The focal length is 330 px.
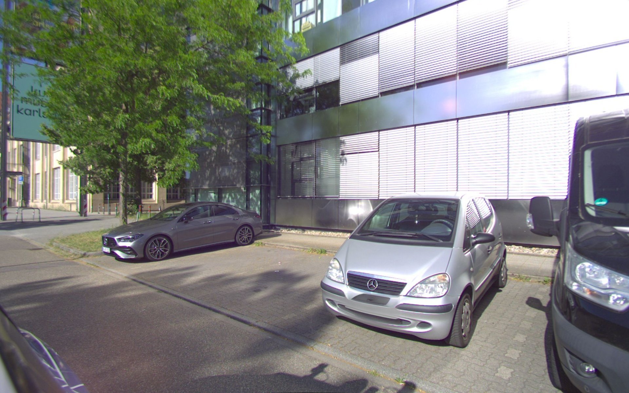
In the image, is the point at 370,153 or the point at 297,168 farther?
the point at 297,168

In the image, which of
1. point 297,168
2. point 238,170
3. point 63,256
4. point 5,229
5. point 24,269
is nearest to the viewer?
point 24,269

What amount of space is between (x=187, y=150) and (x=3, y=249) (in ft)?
22.4

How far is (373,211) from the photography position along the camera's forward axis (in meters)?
4.70

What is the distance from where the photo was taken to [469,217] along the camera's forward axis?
476 centimetres

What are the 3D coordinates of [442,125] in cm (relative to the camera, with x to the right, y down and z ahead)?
(385, -198, 951)

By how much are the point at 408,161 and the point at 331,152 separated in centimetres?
338

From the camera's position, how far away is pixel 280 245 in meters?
9.86

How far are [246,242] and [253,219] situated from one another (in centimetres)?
72

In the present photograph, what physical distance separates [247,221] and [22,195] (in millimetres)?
63175

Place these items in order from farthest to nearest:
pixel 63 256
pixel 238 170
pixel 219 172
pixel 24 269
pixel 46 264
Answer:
pixel 219 172, pixel 238 170, pixel 63 256, pixel 46 264, pixel 24 269

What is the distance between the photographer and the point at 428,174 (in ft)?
32.1

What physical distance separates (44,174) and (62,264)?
44540 millimetres

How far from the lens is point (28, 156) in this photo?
50249mm

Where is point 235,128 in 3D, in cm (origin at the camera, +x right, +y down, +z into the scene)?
(-335, -295, 1481)

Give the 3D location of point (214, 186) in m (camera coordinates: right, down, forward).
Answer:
(-4.66, -0.42, 15.97)

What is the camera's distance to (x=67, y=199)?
112ft

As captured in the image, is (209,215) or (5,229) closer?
(209,215)

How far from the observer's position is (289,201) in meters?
13.6

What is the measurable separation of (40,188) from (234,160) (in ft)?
138

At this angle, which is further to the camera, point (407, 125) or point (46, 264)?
point (407, 125)

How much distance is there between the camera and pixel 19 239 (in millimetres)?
13176

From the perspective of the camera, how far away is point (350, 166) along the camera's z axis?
38.2 feet
